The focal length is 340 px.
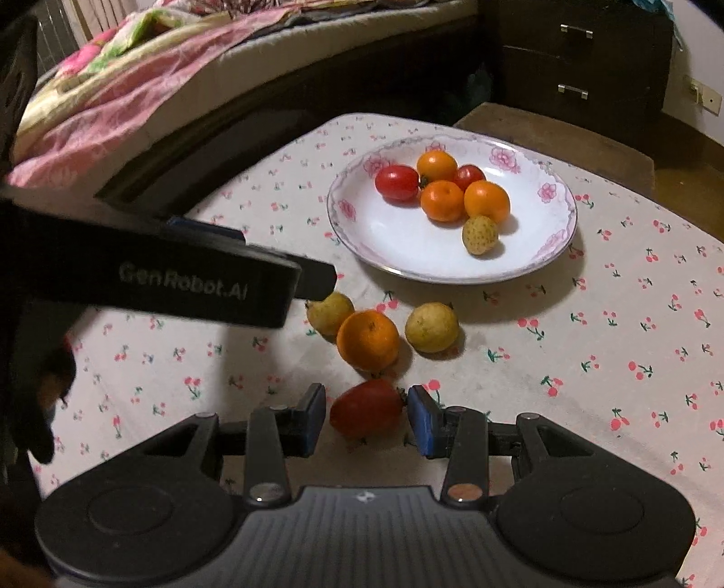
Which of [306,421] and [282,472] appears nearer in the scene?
[282,472]

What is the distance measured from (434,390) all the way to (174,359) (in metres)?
0.18

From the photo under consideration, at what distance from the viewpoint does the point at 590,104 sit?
0.67m

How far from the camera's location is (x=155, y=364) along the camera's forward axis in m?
0.22

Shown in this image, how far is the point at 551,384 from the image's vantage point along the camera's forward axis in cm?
16.7

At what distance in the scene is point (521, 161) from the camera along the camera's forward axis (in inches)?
9.82

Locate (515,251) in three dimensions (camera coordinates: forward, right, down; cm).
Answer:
(21.6, 10.5, -4.4)

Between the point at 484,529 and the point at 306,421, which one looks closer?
the point at 484,529

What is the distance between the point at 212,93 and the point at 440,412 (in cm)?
40.9

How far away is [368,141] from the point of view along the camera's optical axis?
1.178 ft

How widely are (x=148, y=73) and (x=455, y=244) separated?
38.4 centimetres

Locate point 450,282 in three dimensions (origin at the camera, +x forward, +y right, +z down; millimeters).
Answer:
(177, 45, -17)

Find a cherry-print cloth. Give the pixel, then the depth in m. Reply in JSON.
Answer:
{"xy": [634, 339], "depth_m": 0.168}

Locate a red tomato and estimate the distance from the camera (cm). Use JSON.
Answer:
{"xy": [365, 407], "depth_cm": 13.8}

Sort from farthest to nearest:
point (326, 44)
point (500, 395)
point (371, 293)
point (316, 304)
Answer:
point (326, 44) > point (371, 293) > point (316, 304) > point (500, 395)

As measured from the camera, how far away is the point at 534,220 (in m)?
0.23

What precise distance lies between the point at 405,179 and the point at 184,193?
0.26 metres

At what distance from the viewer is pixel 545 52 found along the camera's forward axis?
0.63m

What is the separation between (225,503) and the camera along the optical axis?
1.97 inches

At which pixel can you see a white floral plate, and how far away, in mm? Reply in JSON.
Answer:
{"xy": [407, 244], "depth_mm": 240}
